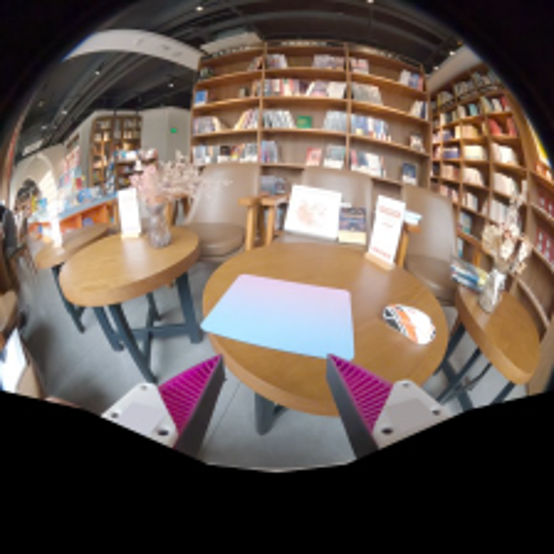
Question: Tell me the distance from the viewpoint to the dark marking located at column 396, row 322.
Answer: The camera is 367 millimeters from the dark marking located at column 396, row 322.

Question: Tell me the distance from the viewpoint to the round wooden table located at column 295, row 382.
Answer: The camera is 277 millimeters from the round wooden table located at column 295, row 382.

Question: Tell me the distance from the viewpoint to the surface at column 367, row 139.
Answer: The camera is 1603 millimeters from the surface at column 367, row 139.

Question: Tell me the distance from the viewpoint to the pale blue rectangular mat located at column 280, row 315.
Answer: The camera is 404 millimeters from the pale blue rectangular mat located at column 280, row 315.

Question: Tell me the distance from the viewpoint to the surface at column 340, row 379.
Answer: The camera is 118 millimeters from the surface at column 340, row 379.

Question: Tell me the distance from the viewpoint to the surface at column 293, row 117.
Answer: The camera is 1843 millimeters from the surface at column 293, row 117.

